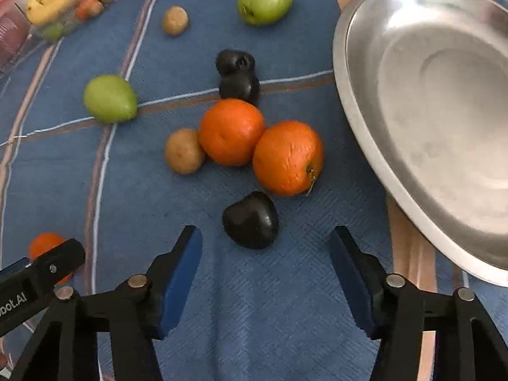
**Question:** From the camera's view, is it untrue that the green mango at (109, 98) is not to the right of the dark fruit at (251, 220)?
**Answer:** No

**Question:** If you removed whichever of the green mango at (109, 98) or the dark fruit at (251, 220) is further left in the image, which would remain?
**Answer:** The dark fruit

**Question:** Is the part of the steel plate at (353, 110) lost if only the right half of the frame is kept?
**Answer:** No

**Question:** If a waterline drawn on the image rose steadily from its bottom edge, which of the green mango at (109, 98) or the dark fruit at (251, 220) would it reach last?
**Answer:** The green mango

